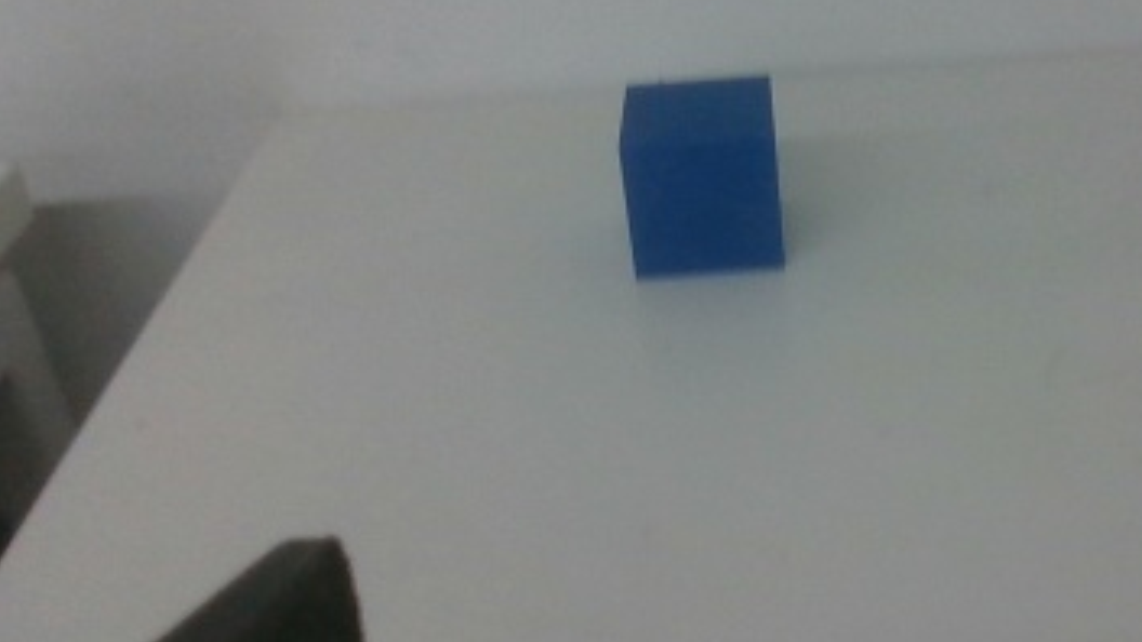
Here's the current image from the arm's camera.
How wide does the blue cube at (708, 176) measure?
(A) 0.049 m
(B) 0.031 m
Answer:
(A)
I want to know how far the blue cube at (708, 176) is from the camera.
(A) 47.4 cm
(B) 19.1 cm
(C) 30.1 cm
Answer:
(A)
